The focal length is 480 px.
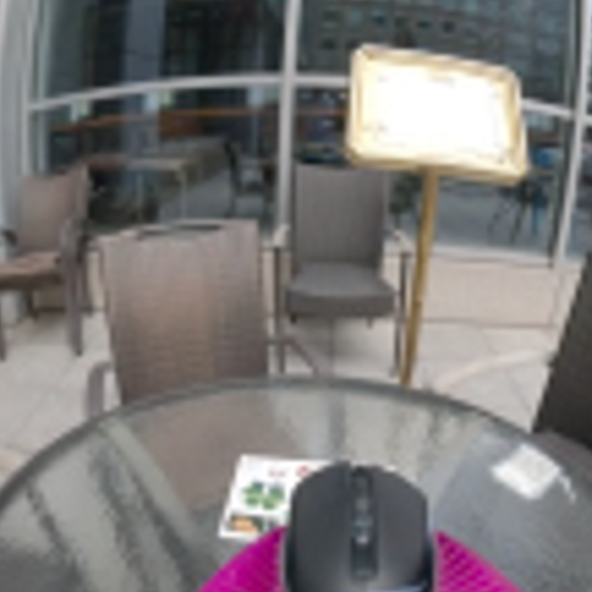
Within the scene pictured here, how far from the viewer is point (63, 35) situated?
279.4 centimetres

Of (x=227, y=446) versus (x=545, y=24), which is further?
(x=545, y=24)

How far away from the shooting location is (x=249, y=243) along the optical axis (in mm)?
1502

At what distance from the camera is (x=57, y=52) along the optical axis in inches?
111.58

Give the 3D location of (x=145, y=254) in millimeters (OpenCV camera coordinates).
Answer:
(-454, -130, 1392)

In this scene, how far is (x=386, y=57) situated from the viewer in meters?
1.091

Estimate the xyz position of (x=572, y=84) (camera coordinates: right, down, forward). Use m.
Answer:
(1.723, -1.437, 2.511)

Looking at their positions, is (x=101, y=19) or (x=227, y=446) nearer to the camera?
(x=227, y=446)

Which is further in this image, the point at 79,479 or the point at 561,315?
the point at 561,315

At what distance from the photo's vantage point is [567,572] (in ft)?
1.416

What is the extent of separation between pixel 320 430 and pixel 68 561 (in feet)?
1.388

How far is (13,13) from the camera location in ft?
7.548

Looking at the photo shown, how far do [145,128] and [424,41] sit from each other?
1.899m

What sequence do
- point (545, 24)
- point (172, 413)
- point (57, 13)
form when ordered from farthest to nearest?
point (57, 13) → point (545, 24) → point (172, 413)

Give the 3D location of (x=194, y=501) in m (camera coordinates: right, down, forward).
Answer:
(-0.138, 0.262, 0.576)

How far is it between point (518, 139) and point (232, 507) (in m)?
1.025

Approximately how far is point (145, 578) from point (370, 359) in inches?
86.06

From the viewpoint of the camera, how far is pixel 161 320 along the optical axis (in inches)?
55.64

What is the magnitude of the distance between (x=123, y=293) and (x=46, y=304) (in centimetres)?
220.1

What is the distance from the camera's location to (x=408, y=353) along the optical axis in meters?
1.316

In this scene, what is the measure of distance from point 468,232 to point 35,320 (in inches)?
121.84

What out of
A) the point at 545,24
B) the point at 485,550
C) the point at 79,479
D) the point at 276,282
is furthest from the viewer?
the point at 545,24

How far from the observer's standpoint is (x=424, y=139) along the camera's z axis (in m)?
1.044
